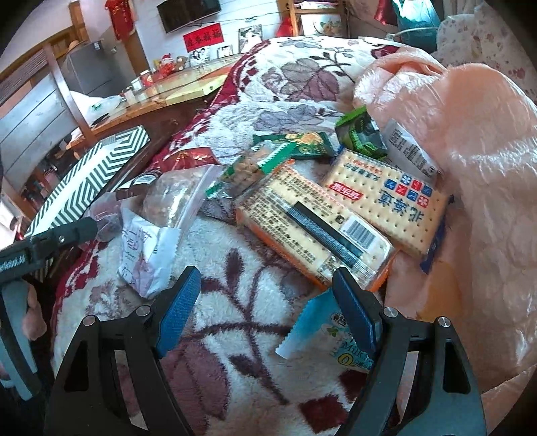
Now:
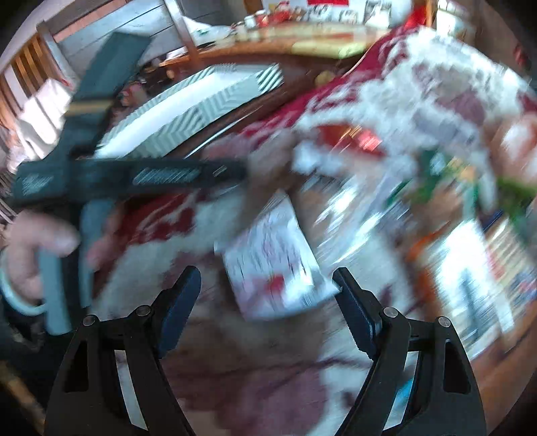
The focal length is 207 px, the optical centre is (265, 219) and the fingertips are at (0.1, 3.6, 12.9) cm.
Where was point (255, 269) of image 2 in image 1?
[132, 261]
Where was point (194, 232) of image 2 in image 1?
[100, 271]
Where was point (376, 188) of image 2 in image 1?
[199, 183]
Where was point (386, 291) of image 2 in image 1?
[233, 255]
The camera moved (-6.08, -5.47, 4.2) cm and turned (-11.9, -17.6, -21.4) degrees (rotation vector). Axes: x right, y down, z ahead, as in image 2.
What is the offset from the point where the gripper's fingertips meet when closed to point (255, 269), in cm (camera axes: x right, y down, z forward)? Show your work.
In image 1: (132, 261)
Lens distortion: large, but it mostly cancels out here
Corrected for the turn = (132, 261) rotated by (11.9, 17.6, 21.4) degrees = (210, 182)
Shift in y = 182 - 269 = -87 px
Pixels from centre = 182 - 219 = -37 px
Depth = (focal length × move down - pixels from centre × move ahead) / shift = (207 × (-5.47) - (-37) × 4.2) / (-87) = (-1132.29 - (-155.4)) / (-87) = -976.89 / (-87) = 11.2 cm
Right of the camera = (x - centre x) × depth / focal length = (255 - 265) × 11.2 / 207 = -0.5 cm
Down from the camera = (y - centre y) × depth / focal length = (269 - 219) × 11.2 / 207 = 2.7 cm
Offset = (right, down, depth) - fingertips = (-0.5, 2.7, 11.2) - (0.1, 3.6, 12.9) = (-0.6, -0.9, -1.7) cm
Would the fingertips close on that exact spot? maybe
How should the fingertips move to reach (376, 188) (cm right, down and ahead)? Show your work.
In image 1: (199, 183)
Lens distortion: too large to triangulate
Estimated depth ≈ 12.8 cm
Right of the camera ≈ 7.7 cm
Down from the camera ≈ -2.1 cm
Offset = (right, down, depth) - fingertips = (7.7, -2.1, 12.8) - (0.1, 3.6, 12.9) = (7.6, -5.7, -0.1) cm
Would the fingertips close on that exact spot? no
